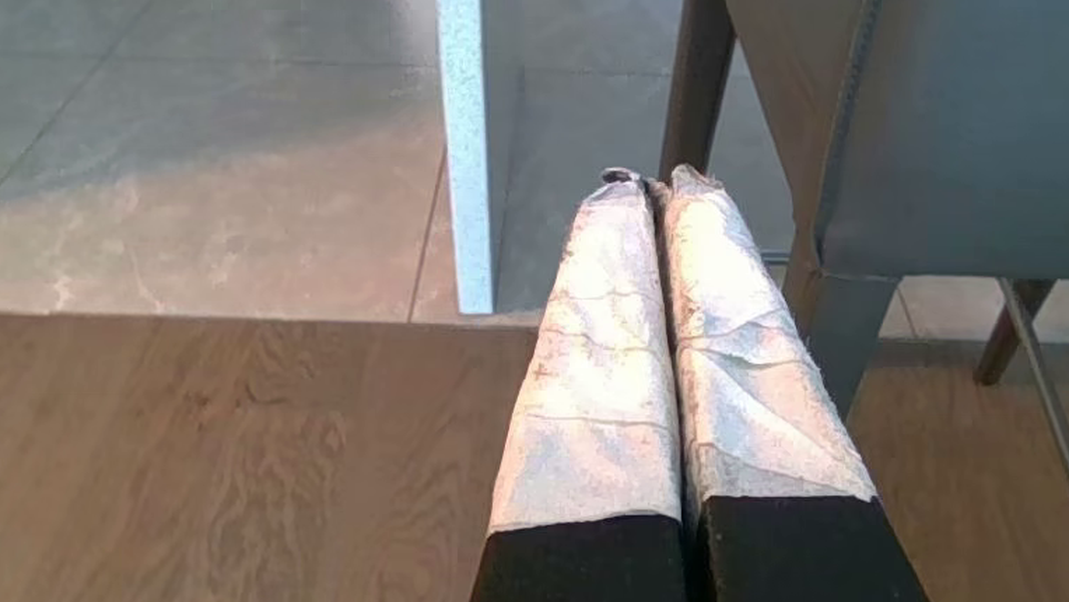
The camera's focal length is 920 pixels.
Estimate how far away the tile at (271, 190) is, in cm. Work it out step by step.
Real size ≈ 58.9 cm
Endpoints: (5, 183), (431, 195)
Apparent size = √((431 - 5)² + (195 - 183)²) = 426 px
Distance = focal length · real size / apparent size = 920 · 58.9 / 426 = 127.2 cm
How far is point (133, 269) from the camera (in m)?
1.14
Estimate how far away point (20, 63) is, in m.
1.50
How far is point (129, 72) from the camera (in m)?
1.50
